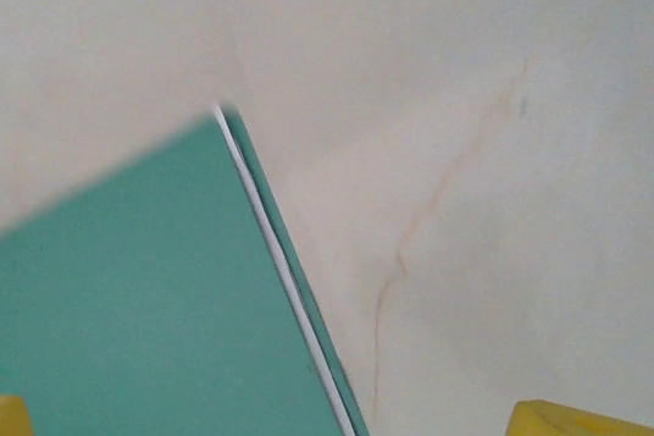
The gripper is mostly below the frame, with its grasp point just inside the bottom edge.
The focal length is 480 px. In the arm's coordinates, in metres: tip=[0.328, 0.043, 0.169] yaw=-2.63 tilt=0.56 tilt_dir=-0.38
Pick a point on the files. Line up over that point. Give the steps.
Files: pixel (300, 312)
Spot straight below the gripper: (381, 308)
Offset right in the picture: about -0.043 m
Offset up in the picture: about -0.005 m
Picture right, in the arm's axes = (cos(yaw), sin(yaw)) = (cos(-2.63), sin(-2.63)) = (-0.872, -0.490)
Picture up, in the arm's axes = (-sin(yaw), cos(yaw)) = (0.490, -0.872)
Move = offset right * picture right + offset up * picture up = -0.043 * (-0.872, -0.490) + (-0.005) * (0.490, -0.872) = (0.035, 0.025) m
New position = tip + move = (0.328, 0.043) + (0.035, 0.025) = (0.363, 0.068) m
Distance to move = sqrt(0.035^2 + 0.025^2) = 0.043 m
Lined up to begin with (within 0.02 m)? 0.043 >= 0.02, so no
